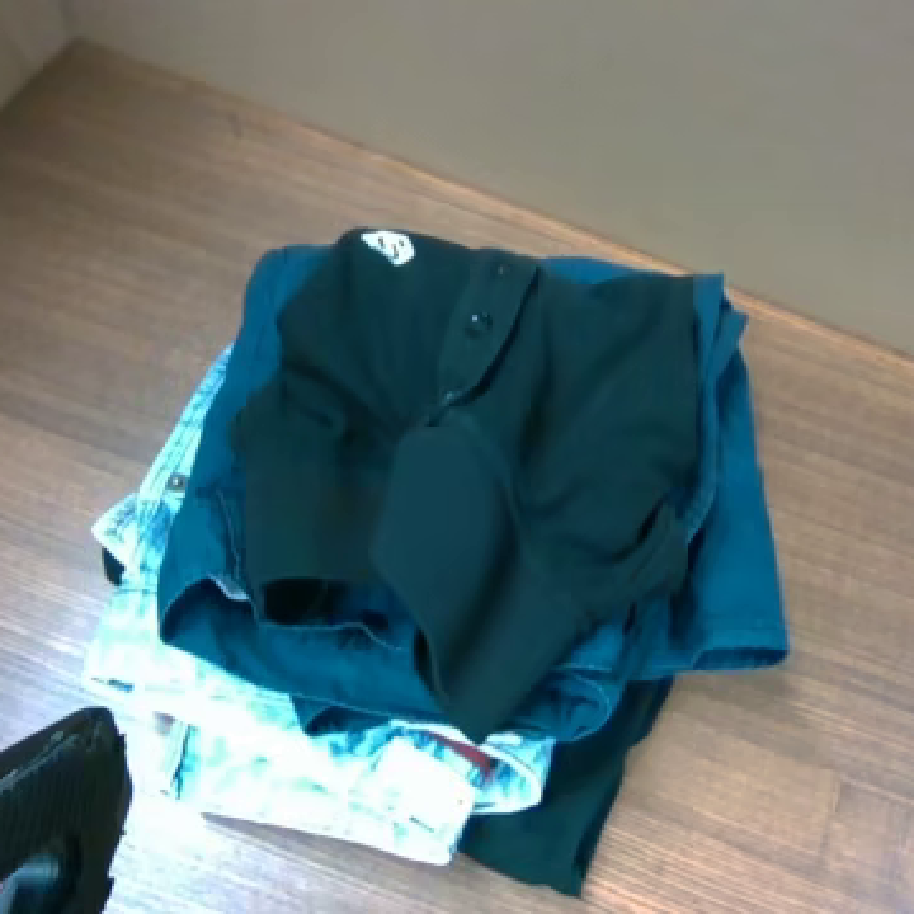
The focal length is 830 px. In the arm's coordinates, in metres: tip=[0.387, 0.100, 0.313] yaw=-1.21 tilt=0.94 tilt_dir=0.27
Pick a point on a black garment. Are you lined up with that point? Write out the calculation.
Black garment: pixel (465, 435)
Spot straight below the gripper: (447, 849)
Offset right in the image ≈ -0.004 m
Offset up in the image ≈ 0.137 m
Image right, in the arm's axes = (cos(yaw), sin(yaw)) = (cos(-1.21), sin(-1.21)) = (0.353, -0.936)
Image up, in the arm's axes = (-sin(yaw), cos(yaw)) = (0.936, 0.353)
Move = offset right * image right + offset up * image up = -0.004 * (0.353, -0.936) + 0.137 * (0.936, 0.353) = (0.127, 0.052) m
New position = tip + move = (0.387, 0.100) + (0.127, 0.052) = (0.514, 0.152) m
Length of the move = sqrt(0.127^2 + 0.052^2) = 0.137 m
Lined up (within 0.02 m)? 0.137 >= 0.02, so no
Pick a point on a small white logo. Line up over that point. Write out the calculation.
Small white logo: pixel (387, 242)
Spot straight below the gripper: (447, 849)
Offset right in the image ≈ -0.044 m
Offset up in the image ≈ 0.250 m
Image right, in the arm's axes = (cos(yaw), sin(yaw)) = (cos(-1.21), sin(-1.21)) = (0.353, -0.936)
Image up, in the arm's axes = (-sin(yaw), cos(yaw)) = (0.936, 0.353)
Move = offset right * image right + offset up * image up = -0.044 * (0.353, -0.936) + 0.250 * (0.936, 0.353) = (0.218, 0.129) m
New position = tip + move = (0.387, 0.100) + (0.218, 0.129) = (0.605, 0.229) m
Length of the move = sqrt(0.218^2 + 0.129^2) = 0.253 m
Already lined up (within 0.02 m)? 0.253 >= 0.02, so no
